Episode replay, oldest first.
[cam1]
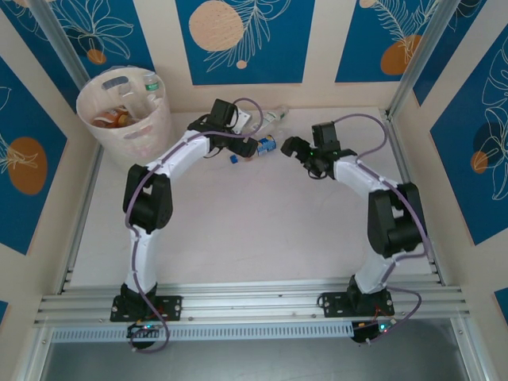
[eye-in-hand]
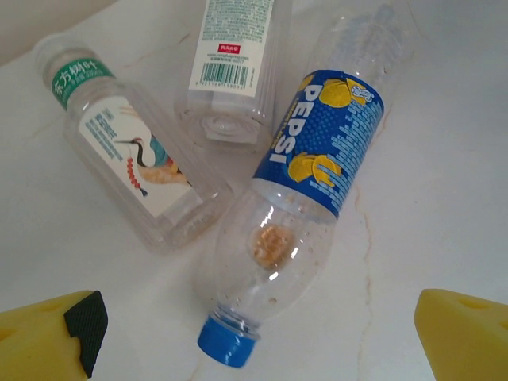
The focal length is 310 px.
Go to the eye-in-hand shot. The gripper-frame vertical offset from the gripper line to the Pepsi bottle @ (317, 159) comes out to 1.5 cm up.
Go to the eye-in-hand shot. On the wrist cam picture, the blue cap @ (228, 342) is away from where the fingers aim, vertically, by 6.6 cm down.
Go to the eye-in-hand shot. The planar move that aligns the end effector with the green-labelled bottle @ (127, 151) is 7.1 cm left and 1.7 cm up.
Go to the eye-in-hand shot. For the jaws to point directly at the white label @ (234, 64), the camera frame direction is up.
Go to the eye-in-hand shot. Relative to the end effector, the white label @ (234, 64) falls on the left.
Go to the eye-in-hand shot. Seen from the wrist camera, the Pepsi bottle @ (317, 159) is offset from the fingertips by 3.2 cm right.
